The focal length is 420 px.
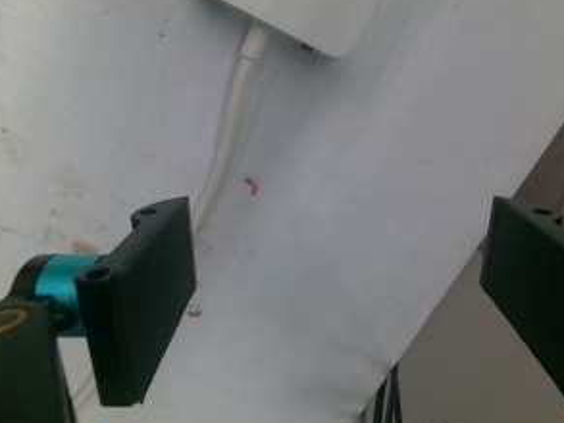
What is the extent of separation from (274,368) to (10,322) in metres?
0.249

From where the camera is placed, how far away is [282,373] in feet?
0.969

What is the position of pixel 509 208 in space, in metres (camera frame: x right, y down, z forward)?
(0.056, -0.001, 0.100)

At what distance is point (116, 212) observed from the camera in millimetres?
256

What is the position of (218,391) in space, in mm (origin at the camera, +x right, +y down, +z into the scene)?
(-46, 130, 301)

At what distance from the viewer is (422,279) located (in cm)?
26.8

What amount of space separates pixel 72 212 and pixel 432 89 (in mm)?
221

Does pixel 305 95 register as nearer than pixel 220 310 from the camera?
Yes

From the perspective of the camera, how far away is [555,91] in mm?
227

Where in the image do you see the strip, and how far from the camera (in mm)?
(299, 12), 189 mm

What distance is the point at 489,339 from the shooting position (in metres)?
1.027

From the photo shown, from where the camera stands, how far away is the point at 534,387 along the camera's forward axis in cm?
108.4

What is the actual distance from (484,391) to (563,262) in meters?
1.221

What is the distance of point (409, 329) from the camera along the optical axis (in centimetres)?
28.1

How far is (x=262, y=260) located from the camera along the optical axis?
26.6 cm

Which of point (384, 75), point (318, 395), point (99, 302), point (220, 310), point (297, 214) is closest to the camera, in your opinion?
point (99, 302)

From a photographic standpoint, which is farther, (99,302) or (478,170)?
(478,170)

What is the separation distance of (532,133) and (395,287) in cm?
12.3
